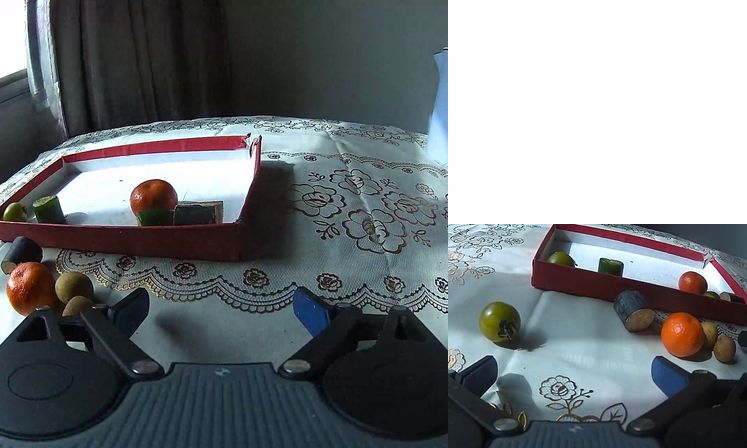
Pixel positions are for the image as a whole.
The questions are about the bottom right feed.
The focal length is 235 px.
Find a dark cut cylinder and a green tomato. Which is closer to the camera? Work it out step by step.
Dark cut cylinder: pixel (633, 310), depth ≈ 21.2 cm
Green tomato: pixel (561, 257), depth ≈ 26.9 cm
Comparison: 21.2 < 26.9
Closer to the camera: dark cut cylinder
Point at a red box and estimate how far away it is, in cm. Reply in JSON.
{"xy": [597, 286], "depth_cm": 25.6}
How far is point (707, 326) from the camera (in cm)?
21.4
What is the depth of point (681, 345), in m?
0.191
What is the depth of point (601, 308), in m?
0.254
